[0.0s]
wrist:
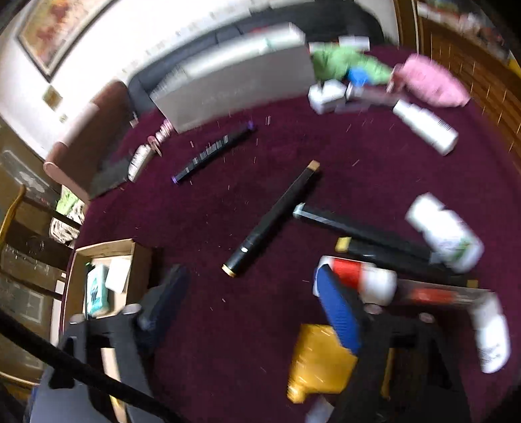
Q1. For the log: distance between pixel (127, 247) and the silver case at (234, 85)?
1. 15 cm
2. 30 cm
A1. 2. 30 cm

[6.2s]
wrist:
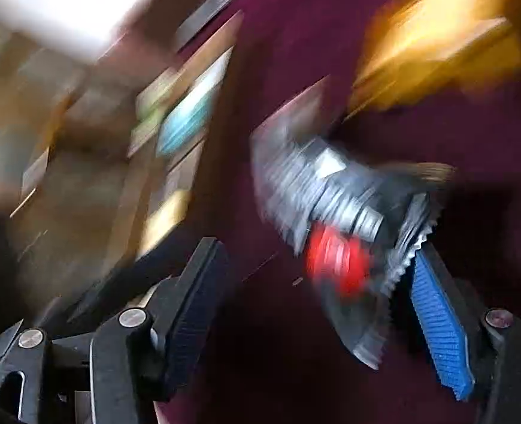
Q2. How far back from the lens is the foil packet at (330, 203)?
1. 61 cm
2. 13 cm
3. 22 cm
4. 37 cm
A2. 2. 13 cm

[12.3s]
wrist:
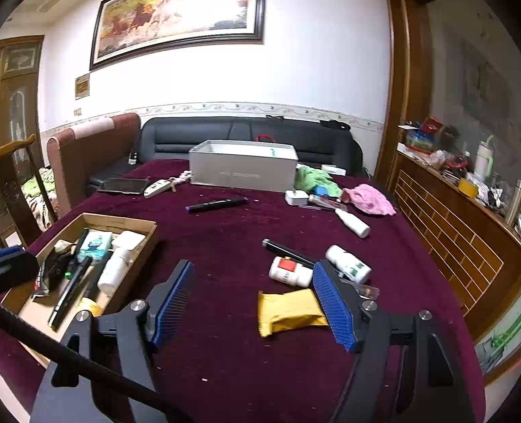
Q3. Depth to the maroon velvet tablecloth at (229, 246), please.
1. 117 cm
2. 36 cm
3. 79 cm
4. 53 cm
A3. 2. 36 cm

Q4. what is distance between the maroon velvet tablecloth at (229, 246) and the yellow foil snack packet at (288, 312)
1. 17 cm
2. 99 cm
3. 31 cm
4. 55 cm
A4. 1. 17 cm

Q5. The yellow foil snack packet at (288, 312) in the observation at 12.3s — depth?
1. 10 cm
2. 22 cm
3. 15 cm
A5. 2. 22 cm

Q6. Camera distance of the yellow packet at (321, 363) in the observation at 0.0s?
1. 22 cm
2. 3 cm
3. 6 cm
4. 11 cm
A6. 4. 11 cm

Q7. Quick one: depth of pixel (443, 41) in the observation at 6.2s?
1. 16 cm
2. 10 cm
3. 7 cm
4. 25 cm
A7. 2. 10 cm

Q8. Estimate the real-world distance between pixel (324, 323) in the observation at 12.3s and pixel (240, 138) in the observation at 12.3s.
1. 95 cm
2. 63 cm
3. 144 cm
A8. 3. 144 cm

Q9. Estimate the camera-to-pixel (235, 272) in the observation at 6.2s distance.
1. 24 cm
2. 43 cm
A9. 1. 24 cm

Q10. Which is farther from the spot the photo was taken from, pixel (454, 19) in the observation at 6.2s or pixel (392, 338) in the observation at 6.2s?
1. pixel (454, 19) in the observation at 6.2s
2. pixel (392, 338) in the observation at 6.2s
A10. 2. pixel (392, 338) in the observation at 6.2s

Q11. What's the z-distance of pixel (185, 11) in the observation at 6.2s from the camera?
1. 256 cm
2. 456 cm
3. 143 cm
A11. 3. 143 cm

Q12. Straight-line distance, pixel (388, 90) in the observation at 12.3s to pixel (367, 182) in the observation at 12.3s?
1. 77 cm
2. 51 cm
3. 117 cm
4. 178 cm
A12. 3. 117 cm

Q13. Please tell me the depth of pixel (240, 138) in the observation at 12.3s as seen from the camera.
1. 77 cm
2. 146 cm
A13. 2. 146 cm

